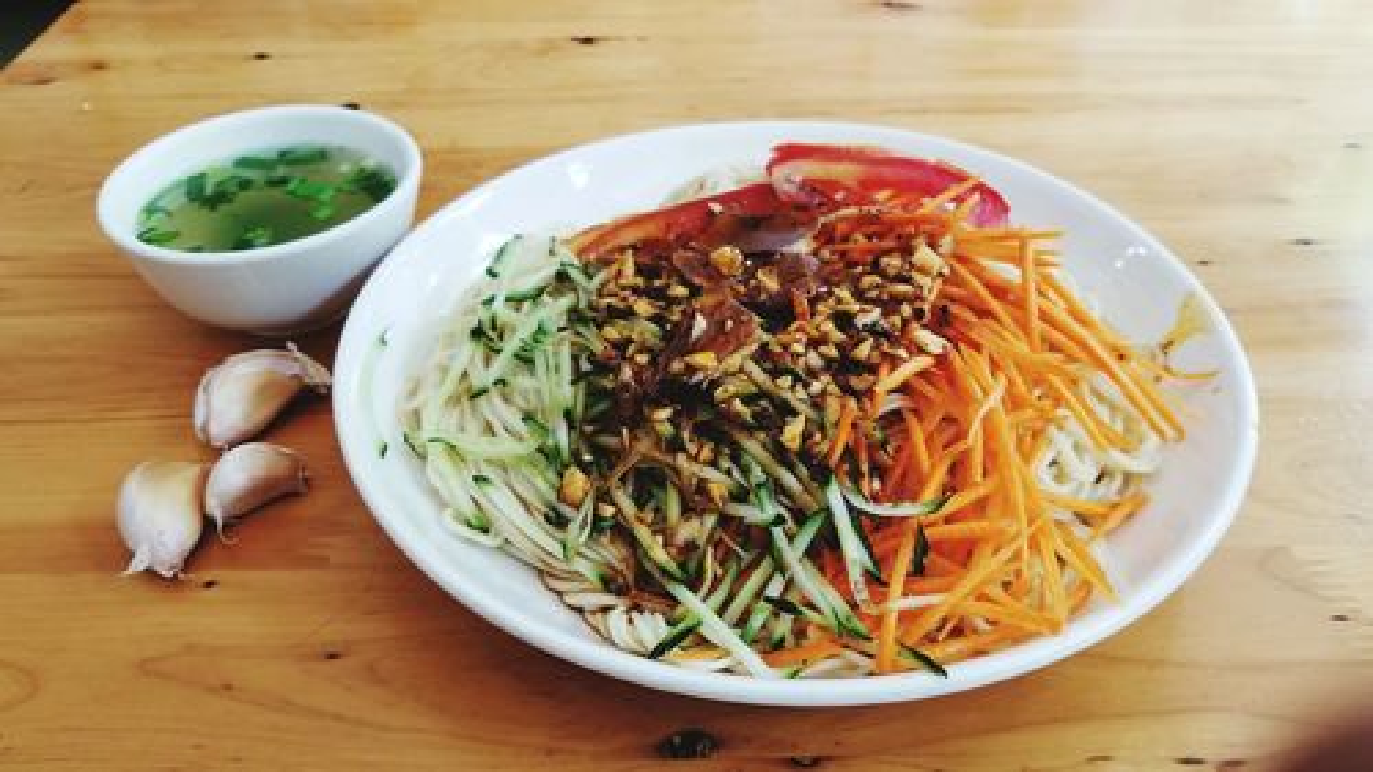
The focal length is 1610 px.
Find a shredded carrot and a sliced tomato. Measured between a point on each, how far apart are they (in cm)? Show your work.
Shredded carrot: at (978, 438), depth: about 42.8 cm
Sliced tomato: at (871, 179), depth: about 52.7 cm
Difference across the image: about 8.3 cm
Depth difference = 52.7 - 42.8 = 9.9 cm
Total distance = sqrt(difference across the image^2 + depth difference^2) = sqrt(8.3^2 + 9.9^2) = 12.9 cm
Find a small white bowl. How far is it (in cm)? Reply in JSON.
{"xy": [275, 267], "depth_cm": 48.2}
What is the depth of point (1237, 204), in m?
0.60
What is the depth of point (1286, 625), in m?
0.43
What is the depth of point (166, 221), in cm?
51.6
